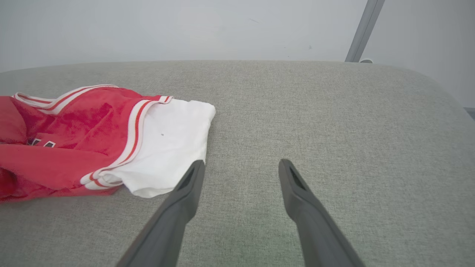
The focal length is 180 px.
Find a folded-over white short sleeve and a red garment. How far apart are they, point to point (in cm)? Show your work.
Folded-over white short sleeve: pixel (177, 121), depth ≈ 20.5 cm
Red garment: pixel (69, 135), depth ≈ 20.8 cm
Gap across the image ≈ 12.9 cm
Depth gap = 20.8 - 20.5 = 0.3 cm
Total distance = sqrt(gap across the image^2 + depth gap^2) = sqrt(12.9^2 + 0.3^2) = 12.9 cm
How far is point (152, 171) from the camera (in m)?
0.169
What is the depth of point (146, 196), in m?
0.174
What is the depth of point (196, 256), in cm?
15.3
